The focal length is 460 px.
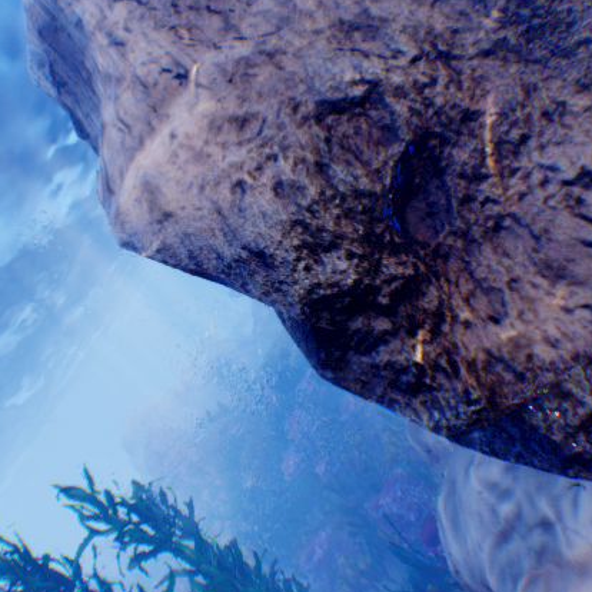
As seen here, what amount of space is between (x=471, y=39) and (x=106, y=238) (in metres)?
25.7

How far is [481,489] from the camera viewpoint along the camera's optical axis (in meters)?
4.68

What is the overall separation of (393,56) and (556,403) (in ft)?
7.54

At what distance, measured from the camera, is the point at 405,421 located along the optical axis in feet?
26.2

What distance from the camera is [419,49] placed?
295 cm

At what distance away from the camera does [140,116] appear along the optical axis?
3269 mm

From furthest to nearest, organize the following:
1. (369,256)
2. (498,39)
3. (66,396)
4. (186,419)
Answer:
(66,396), (186,419), (498,39), (369,256)

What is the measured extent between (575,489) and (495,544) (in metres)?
1.07

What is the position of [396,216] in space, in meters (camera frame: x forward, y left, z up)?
(2.92, -0.61, 0.51)

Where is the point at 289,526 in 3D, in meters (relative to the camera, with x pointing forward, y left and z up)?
(14.62, 0.30, -6.92)

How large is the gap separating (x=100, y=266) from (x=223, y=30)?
28.2m

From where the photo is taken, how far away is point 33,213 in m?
14.6

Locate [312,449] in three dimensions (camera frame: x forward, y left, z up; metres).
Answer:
(15.89, -0.44, -5.02)

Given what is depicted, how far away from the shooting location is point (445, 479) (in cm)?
551

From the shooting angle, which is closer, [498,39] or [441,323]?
[441,323]

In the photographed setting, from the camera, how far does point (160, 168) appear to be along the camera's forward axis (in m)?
2.88

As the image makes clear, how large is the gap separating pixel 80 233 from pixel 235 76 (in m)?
20.3

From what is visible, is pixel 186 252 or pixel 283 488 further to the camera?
pixel 283 488

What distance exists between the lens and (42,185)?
13.9m

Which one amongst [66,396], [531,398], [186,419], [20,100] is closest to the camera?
[531,398]

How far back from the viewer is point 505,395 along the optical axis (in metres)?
2.78

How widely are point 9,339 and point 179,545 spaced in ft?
58.3

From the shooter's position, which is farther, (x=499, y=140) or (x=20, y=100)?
(x=20, y=100)
